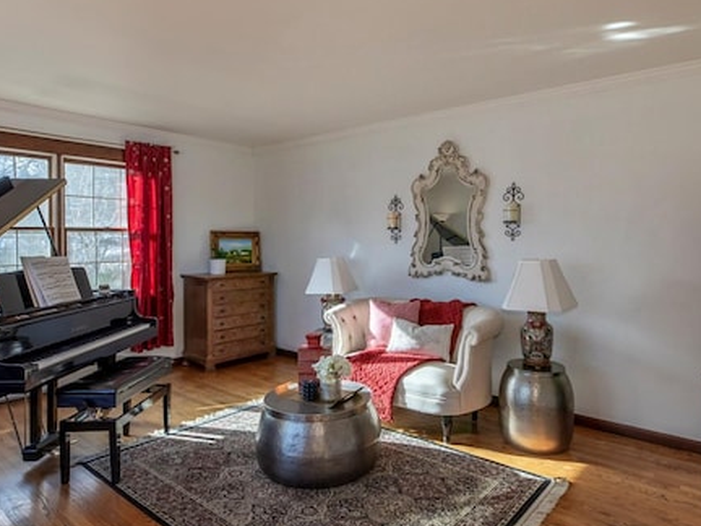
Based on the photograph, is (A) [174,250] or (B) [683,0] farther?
(A) [174,250]

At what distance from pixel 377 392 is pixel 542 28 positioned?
2491 millimetres

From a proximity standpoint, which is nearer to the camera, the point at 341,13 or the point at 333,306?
the point at 341,13

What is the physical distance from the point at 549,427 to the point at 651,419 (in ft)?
2.70

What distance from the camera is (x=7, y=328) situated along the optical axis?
2.72 m

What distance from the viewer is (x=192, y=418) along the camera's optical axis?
3871 millimetres

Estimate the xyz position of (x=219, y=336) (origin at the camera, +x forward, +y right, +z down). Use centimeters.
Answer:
(533, -135, 76)

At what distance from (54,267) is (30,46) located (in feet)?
4.39

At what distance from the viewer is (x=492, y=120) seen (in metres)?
3.97

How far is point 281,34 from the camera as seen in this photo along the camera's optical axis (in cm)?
269

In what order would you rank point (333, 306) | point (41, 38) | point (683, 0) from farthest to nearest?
point (333, 306) → point (41, 38) → point (683, 0)

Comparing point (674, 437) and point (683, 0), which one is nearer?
point (683, 0)

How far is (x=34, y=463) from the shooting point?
3164 millimetres

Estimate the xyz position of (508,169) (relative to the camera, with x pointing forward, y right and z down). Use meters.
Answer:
(3.90, 1.28, -0.75)

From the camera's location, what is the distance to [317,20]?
2.50 metres

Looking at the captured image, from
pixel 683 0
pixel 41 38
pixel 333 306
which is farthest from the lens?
pixel 333 306

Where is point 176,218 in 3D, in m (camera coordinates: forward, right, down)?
(5.49, -1.87, -0.49)

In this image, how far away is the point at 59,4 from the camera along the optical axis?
239 cm

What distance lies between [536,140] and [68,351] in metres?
3.45

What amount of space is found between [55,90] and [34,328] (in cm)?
197

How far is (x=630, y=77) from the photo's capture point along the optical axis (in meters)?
3.21

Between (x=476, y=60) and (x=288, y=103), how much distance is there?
5.42 feet

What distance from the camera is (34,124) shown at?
446 cm
